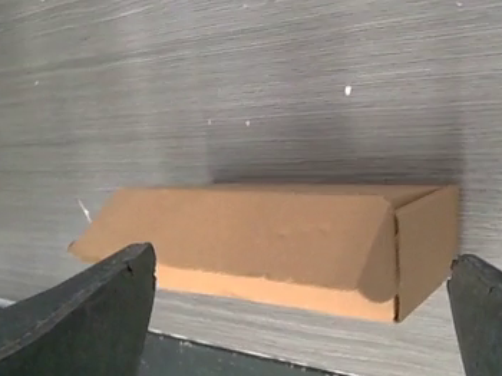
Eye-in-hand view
In real life, the box is about 21.5cm long.
The estimated depth of the box from the camera is 23.3cm.
